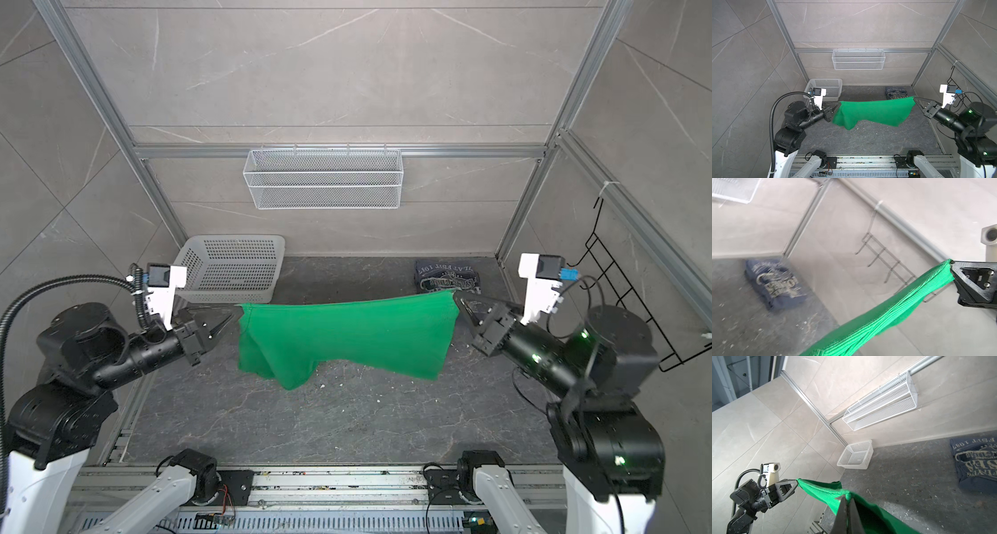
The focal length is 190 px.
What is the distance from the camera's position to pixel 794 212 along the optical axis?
900 millimetres

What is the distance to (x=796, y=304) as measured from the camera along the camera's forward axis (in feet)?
2.558

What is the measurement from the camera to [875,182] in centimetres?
86.7

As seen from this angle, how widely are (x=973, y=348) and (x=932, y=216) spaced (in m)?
0.448

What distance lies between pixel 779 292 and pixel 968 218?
0.696m

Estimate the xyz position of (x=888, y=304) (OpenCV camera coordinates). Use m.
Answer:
(0.031, 0.035, 0.204)

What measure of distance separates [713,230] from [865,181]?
643 mm

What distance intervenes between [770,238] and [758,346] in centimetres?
51.8

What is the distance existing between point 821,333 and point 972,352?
528mm

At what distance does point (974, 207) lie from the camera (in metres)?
0.754

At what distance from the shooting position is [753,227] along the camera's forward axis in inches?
29.81

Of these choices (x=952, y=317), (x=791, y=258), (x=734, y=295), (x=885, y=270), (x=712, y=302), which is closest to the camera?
(x=712, y=302)

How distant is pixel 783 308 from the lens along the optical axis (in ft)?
2.361

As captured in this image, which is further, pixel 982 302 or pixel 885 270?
pixel 885 270

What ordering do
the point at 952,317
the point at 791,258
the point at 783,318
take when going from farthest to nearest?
the point at 791,258, the point at 952,317, the point at 783,318

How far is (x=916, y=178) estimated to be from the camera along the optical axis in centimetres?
81.3

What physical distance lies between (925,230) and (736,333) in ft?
2.436

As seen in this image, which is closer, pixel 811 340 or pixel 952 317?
pixel 811 340

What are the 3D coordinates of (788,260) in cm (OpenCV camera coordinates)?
(-37.2, -3.5, 102.6)

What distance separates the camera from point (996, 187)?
28.86 inches

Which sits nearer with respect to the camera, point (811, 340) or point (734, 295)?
point (734, 295)

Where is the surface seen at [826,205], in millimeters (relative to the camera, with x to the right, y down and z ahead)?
(-143, -278, 950)

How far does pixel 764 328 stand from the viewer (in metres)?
0.596
